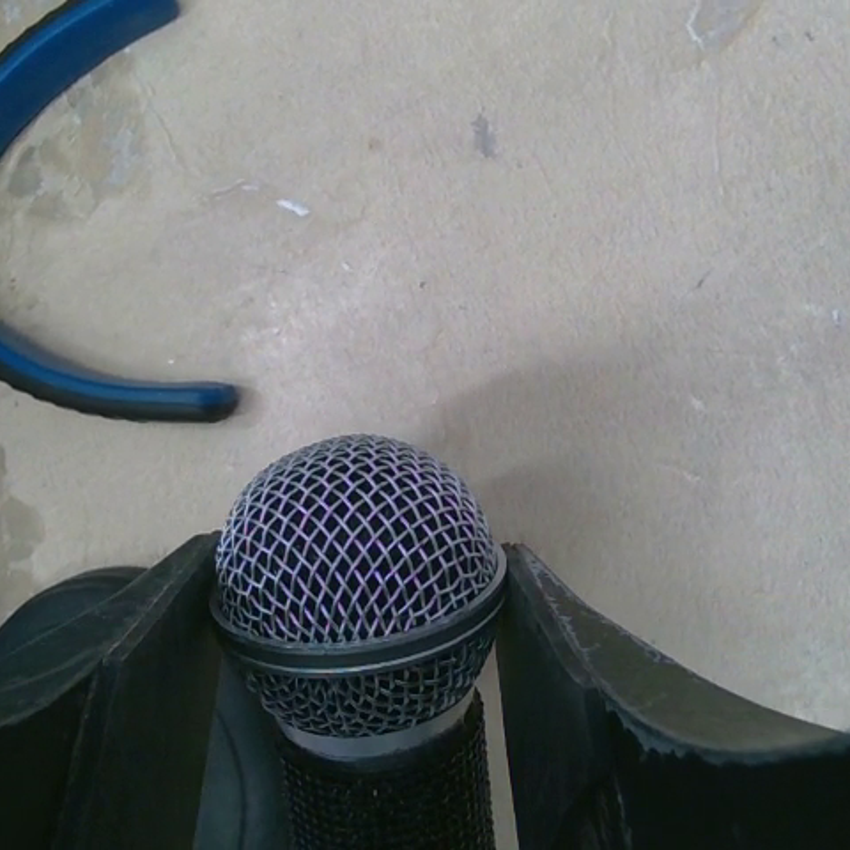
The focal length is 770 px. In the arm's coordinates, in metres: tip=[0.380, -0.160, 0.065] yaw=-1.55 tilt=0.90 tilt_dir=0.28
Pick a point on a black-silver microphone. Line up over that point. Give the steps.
Black-silver microphone: pixel (358, 556)
Spot straight below the gripper: (365, 554)
Gap right in the picture ≈ 0.010 m
Gap up in the picture ≈ 0.005 m
Picture right, in the arm's axes = (cos(yaw), sin(yaw)) = (cos(-1.55), sin(-1.55)) = (0.021, -1.000)
Picture up, in the arm's axes = (-sin(yaw), cos(yaw)) = (1.000, 0.021)
Move = gap right · picture right + gap up · picture up = 0.010 · (0.021, -1.000) + 0.005 · (1.000, 0.021) = (0.005, -0.010) m
Goal = tip + move = (0.380, -0.160) + (0.005, -0.010) = (0.385, -0.170) m
Distance to move = √(0.005² + (-0.010)²) = 0.011 m
Lined up before the move (within 0.02 m)? 0.011 < 0.02, so yes
